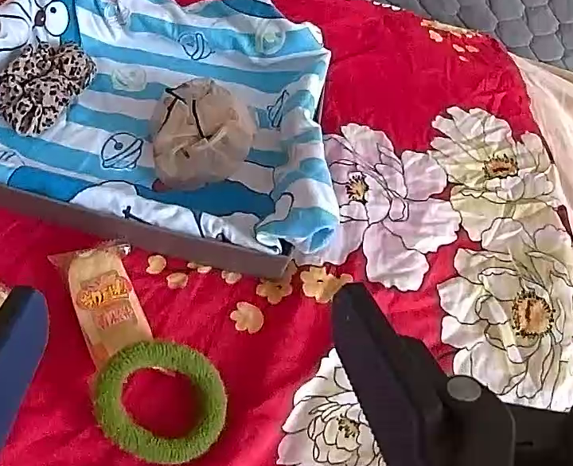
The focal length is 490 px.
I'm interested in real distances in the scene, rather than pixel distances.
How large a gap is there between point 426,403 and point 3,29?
0.435 meters

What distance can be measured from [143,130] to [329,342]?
0.225 metres

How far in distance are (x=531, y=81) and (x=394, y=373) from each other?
631mm

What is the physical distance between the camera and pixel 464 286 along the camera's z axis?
37.3 cm

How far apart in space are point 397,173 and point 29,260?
306 mm

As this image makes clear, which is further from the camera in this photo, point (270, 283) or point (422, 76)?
point (422, 76)

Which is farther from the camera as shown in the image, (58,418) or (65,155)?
(65,155)

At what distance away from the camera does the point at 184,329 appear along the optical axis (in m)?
0.317

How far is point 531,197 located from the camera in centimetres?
42.4

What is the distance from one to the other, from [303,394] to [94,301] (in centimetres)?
14.5

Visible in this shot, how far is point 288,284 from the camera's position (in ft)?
1.139

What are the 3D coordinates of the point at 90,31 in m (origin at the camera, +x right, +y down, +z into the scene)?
(-0.191, -0.199, 0.426)

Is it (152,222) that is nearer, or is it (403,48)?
(152,222)

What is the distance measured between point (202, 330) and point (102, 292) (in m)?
0.071

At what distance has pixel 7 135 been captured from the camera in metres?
0.358

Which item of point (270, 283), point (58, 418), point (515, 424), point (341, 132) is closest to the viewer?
point (515, 424)

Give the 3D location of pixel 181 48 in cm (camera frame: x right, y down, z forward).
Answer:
(-9.9, -17.8, 44.3)

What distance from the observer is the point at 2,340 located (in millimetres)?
86

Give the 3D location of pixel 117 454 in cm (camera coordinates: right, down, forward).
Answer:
(-9.5, 13.8, 26.3)

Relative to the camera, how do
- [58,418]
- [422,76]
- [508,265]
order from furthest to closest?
[422,76], [508,265], [58,418]

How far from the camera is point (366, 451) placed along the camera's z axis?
0.959 ft

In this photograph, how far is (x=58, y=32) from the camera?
0.408 meters

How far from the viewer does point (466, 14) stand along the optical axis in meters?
0.632
